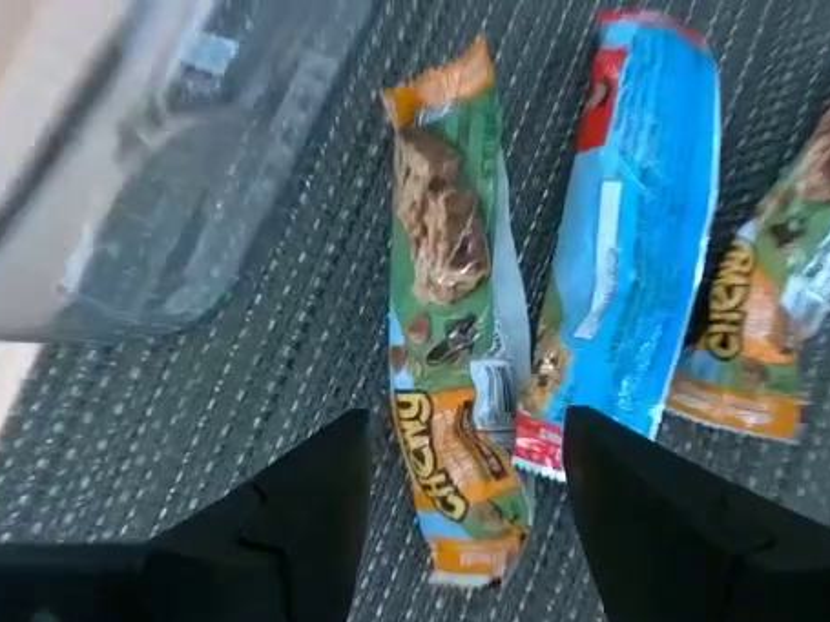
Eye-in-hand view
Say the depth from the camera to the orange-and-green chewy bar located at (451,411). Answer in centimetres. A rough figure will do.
14 centimetres

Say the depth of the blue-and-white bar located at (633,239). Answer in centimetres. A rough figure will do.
15 centimetres

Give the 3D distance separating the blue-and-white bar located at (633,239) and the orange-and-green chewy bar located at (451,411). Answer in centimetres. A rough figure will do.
7 centimetres

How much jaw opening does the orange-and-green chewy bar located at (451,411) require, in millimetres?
35 millimetres

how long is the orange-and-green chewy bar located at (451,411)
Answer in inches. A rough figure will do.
5 inches

